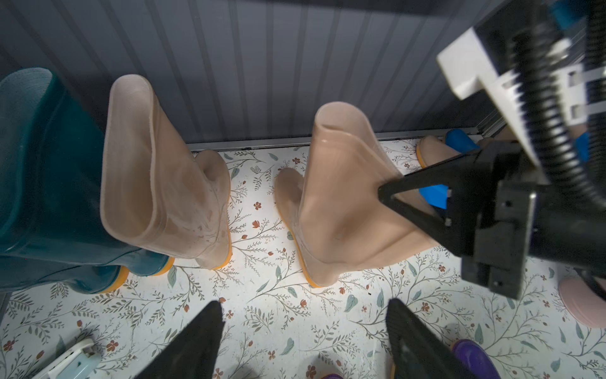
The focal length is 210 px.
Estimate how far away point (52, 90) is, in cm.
19.6
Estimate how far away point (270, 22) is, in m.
0.346
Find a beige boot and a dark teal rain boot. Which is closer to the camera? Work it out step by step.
Beige boot: pixel (350, 234), depth ≈ 26.5 cm
Dark teal rain boot: pixel (51, 137), depth ≈ 18.8 cm
Depths: 18.8 < 26.5
Answer: dark teal rain boot
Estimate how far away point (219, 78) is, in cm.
40.8
